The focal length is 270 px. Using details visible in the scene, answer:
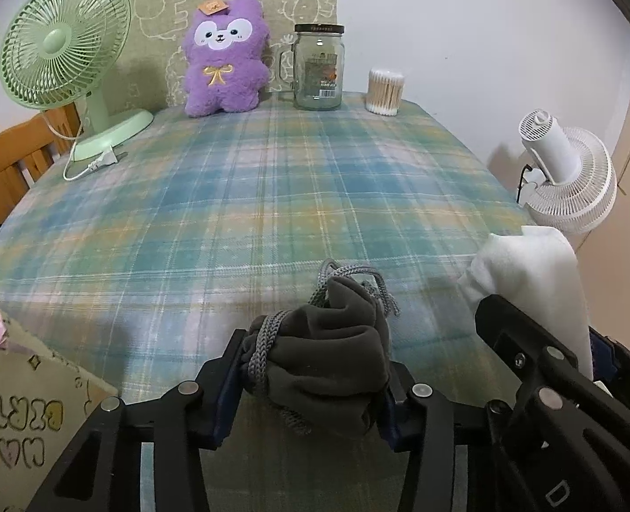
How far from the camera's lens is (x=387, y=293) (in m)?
0.155

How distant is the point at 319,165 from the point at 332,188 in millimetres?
41

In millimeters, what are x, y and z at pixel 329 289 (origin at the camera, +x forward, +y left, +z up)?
(98, -5, -12)

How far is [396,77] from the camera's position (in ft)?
1.105

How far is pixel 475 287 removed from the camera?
98mm

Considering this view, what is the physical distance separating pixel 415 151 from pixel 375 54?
10.80 inches

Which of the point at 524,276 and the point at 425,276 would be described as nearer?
the point at 524,276

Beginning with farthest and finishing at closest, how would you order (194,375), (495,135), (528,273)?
(495,135) → (194,375) → (528,273)

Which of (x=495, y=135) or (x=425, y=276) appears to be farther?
(x=495, y=135)

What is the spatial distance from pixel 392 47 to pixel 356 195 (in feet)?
1.303

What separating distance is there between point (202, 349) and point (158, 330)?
0.103 feet

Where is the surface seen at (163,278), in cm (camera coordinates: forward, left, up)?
(15.7, 9.8, -1.4)

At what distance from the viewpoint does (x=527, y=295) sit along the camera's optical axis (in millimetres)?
75

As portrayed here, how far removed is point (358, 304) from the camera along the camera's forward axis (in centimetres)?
9.2

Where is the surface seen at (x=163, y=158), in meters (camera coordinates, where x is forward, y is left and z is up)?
(0.269, 0.175, 0.116)

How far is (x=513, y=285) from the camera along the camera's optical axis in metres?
0.081

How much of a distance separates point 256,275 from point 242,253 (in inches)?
0.85

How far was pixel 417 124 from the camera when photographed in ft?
1.195

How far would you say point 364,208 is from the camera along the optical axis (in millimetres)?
211

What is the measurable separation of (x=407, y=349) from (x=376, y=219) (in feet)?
0.338

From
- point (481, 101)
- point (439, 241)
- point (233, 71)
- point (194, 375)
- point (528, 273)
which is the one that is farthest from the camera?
point (481, 101)

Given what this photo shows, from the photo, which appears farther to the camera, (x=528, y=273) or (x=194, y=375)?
(x=194, y=375)

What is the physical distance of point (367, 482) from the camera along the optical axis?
0.088m
